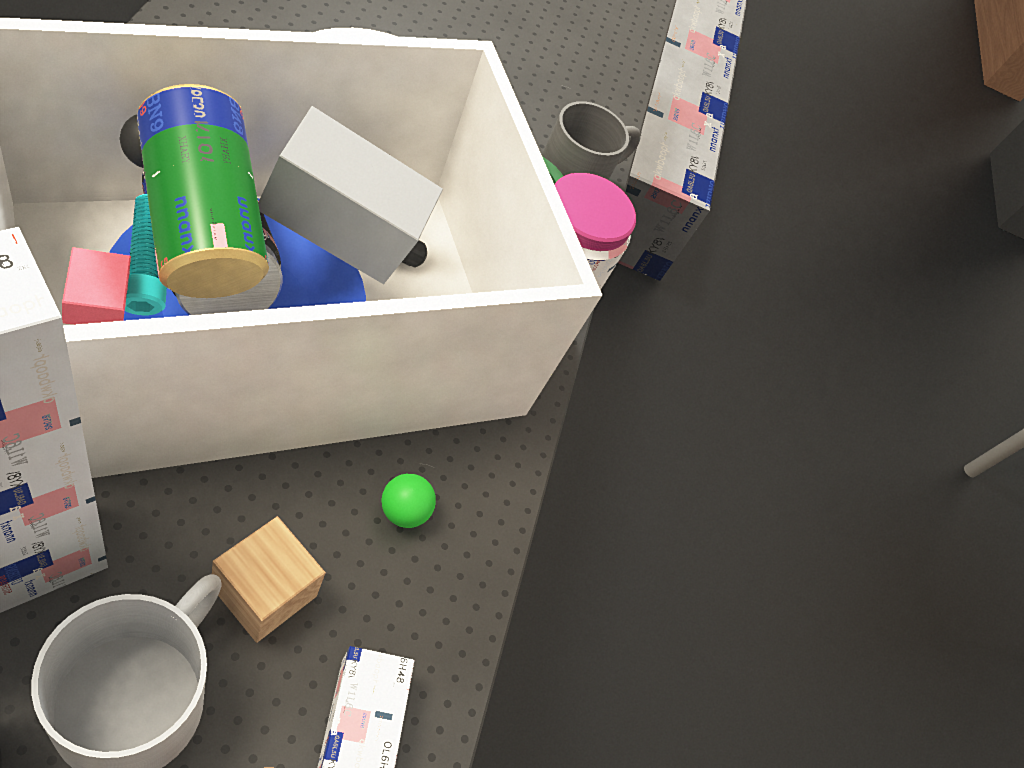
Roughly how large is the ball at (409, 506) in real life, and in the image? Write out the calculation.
Physical span ~ 3.8 cm
Endpoints: (409, 474), (409, 527)
Span in the image = 527 - 474 = 53 px
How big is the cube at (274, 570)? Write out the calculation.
Physical span ~ 6.2 cm
Endpoints: (228, 607), (304, 548)
Span in the image = sqrt((304 - 228)**2 + (607 - 548)**2) = 96 px
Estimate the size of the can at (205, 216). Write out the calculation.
Physical span ~ 13.3 cm
Endpoints: (187, 84), (217, 297)
Span in the image = sqrt((217 - 187)**2 + (297 - 84)**2) = 215 px
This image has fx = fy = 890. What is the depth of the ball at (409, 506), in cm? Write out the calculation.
Depth = focal length * physical span / span in the image = 890 * 3.8 / 53 = 63.8 cm
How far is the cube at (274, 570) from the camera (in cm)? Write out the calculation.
Depth = focal length * physical span / span in the image = 890 * 6.2 / 96 = 57.5 cm
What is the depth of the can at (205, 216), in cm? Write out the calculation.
Depth = focal length * physical span / span in the image = 890 * 13.3 / 215 = 55.1 cm
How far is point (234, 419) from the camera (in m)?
0.607
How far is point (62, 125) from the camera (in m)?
0.658
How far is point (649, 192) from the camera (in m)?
1.620
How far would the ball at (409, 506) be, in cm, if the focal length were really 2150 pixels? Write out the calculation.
Depth = focal length * physical span / span in the image = 2150 * 3.8 / 53 = 154.2 cm
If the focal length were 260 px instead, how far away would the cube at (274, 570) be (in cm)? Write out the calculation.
Depth = focal length * physical span / span in the image = 260 * 6.2 / 96 = 16.8 cm
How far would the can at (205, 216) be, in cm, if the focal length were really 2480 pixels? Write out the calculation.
Depth = focal length * physical span / span in the image = 2480 * 13.3 / 215 = 153.4 cm
